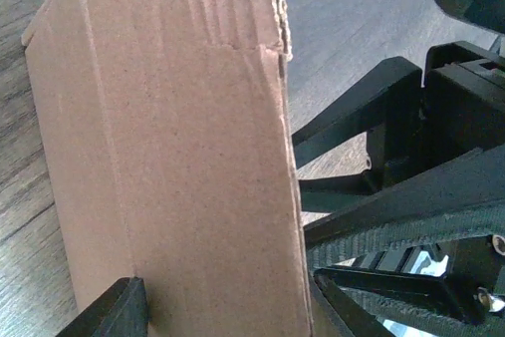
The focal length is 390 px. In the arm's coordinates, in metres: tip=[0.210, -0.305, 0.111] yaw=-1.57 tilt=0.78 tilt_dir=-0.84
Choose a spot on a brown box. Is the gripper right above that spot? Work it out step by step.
Brown box: at (157, 53)
Where the gripper would land: (222, 299)
Error right in the image ≈ -0.022 m
Error up in the image ≈ 0.055 m
Image right, in the arm's axes = (cos(yaw), sin(yaw)) = (cos(-1.57), sin(-1.57)) = (0.001, -1.000)
Image up, in the arm's axes = (-sin(yaw), cos(yaw)) = (1.000, 0.001)
Move = error right * image right + error up * image up = -0.022 * (0.001, -1.000) + 0.055 * (1.000, 0.001) = (0.055, 0.022) m
New position = tip + move = (0.210, -0.305) + (0.055, 0.022) = (0.265, -0.283) m
Length of the move = sqrt(0.055^2 + 0.022^2) = 0.059 m
Lined up (within 0.02 m)? 0.059 >= 0.02, so no
